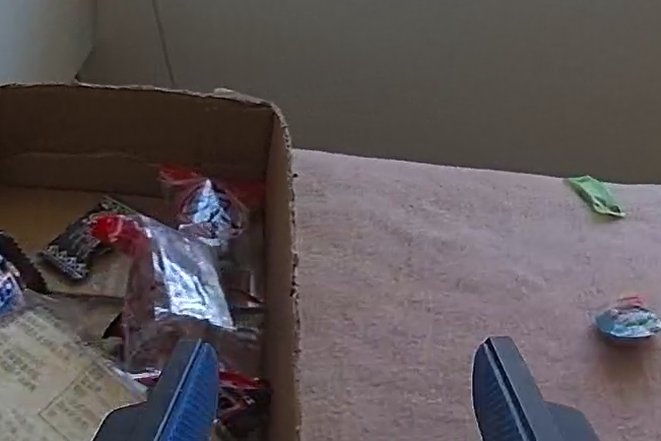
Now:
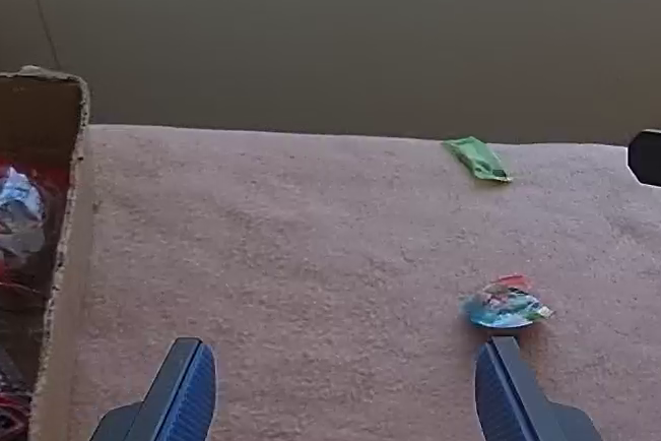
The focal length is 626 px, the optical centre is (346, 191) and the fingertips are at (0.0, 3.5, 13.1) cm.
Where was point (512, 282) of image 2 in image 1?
[633, 300]
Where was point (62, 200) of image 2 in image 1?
[262, 212]
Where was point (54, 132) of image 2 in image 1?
[242, 150]
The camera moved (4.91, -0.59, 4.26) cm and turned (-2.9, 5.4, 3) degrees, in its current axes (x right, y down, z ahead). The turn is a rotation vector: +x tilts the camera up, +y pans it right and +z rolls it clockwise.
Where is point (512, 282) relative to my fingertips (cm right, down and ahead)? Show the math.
Match in image 1: (633, 300)
Lens distortion: too large to triangulate
Depth by eye ≈ 27.6 cm
Right of the camera ≈ 7.6 cm
Down from the camera ≈ 4.1 cm
Offset = (right, down, depth) − fingertips = (7.6, 4.1, 27.6) − (0.0, 3.5, 13.1) = (7.6, 0.6, 14.5) cm
Would the fingertips close on that exact spot? no
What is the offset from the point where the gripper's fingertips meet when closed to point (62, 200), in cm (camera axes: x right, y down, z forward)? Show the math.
Match in image 1: (262, 212)
Lens distortion: too large to triangulate
Depth by eye ≈ 24.6 cm
Right of the camera ≈ -12.0 cm
Down from the camera ≈ 0.4 cm
Offset = (right, down, depth) − fingertips = (-12.0, 0.4, 24.6) − (0.0, 3.5, 13.1) = (-12.0, -3.1, 11.5) cm
Would the fingertips close on that exact spot? no
